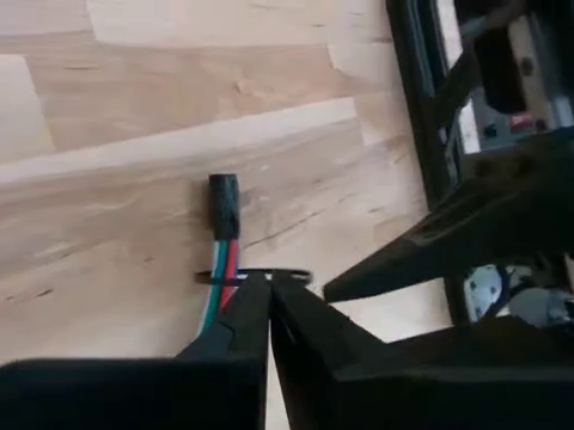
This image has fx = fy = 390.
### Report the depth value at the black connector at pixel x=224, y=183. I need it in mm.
roughly 216 mm

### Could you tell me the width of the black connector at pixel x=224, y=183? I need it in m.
roughly 0.018 m

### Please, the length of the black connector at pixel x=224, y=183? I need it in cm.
roughly 3.6 cm

